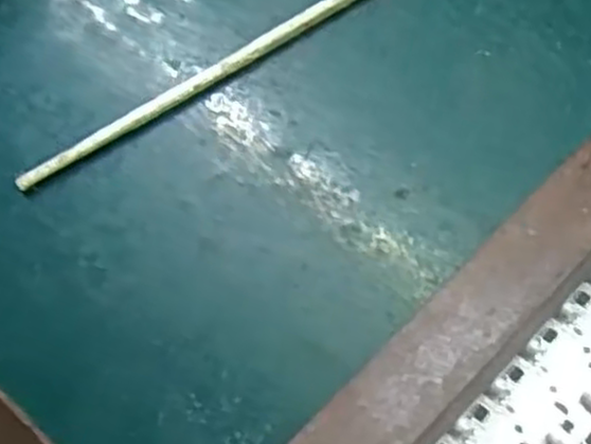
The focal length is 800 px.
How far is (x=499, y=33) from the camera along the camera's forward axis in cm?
35.1

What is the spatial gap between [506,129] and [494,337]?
0.330ft

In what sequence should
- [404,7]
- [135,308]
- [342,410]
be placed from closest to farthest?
[342,410] < [135,308] < [404,7]

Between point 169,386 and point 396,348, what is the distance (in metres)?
0.086

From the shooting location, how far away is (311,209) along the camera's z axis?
12.98 inches

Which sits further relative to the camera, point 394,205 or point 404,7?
point 404,7

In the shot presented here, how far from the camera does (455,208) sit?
12.48 inches

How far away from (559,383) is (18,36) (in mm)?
278

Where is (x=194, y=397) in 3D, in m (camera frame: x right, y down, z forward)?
(-0.037, 0.066, 0.299)

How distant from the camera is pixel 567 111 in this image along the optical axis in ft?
1.085

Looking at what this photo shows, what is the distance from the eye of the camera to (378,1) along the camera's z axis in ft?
1.194

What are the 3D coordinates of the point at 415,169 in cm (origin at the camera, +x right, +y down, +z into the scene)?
(4.9, -2.1, 32.7)

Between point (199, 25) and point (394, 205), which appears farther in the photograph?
point (199, 25)

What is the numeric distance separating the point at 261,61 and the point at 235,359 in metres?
0.132

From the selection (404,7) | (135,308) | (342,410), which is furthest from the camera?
(404,7)

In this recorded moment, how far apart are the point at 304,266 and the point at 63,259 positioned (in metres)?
0.095

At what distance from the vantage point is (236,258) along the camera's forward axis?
0.323 metres

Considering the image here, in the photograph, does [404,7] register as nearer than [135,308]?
No

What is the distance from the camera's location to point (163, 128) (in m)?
0.348

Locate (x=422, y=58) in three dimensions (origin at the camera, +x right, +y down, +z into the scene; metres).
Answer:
(0.055, -0.070, 0.350)

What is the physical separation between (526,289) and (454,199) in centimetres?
5.6

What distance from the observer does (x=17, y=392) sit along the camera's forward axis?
12.22 inches

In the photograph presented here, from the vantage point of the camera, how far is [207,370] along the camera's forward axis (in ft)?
0.993
